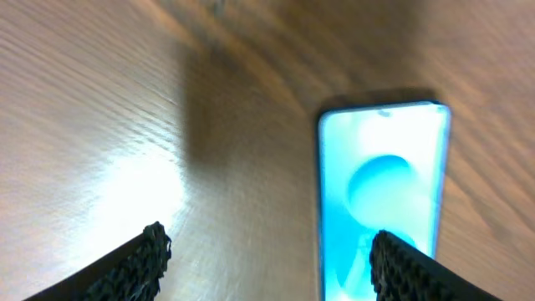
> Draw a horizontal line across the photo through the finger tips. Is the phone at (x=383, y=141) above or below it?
Above.
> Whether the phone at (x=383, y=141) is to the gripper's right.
Yep.
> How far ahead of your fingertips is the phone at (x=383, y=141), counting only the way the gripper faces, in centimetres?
6.5 centimetres.
